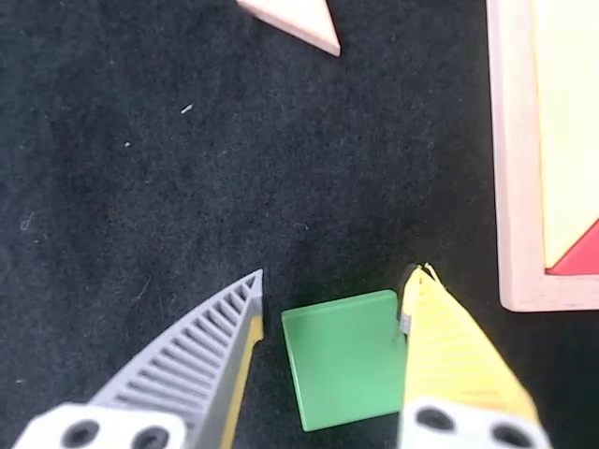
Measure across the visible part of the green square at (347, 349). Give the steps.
Real size ≈ 3.5 cm
Endpoints: (337, 300), (361, 419)
Size in the image = sqrt((361 - 337)^2 + (419 - 300)^2) = 121 px
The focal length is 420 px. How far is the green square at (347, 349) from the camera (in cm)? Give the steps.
Distance = focal length * real size / size in the image = 420 * 3.5 / 121 = 12.1 cm
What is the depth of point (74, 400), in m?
0.14
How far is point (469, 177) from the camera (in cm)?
13.0
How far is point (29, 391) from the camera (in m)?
0.14
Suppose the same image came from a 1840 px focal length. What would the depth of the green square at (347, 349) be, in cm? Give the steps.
Distance = focal length * real size / size in the image = 1840 * 3.5 / 121 = 53.2 cm
